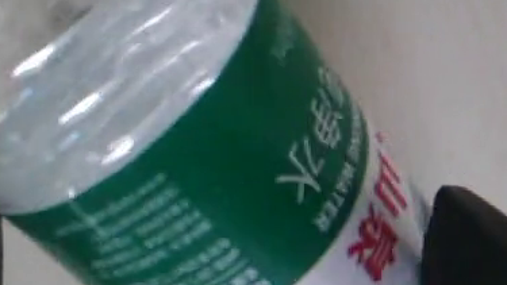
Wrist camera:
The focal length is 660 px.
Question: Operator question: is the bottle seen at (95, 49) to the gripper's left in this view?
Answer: Yes.

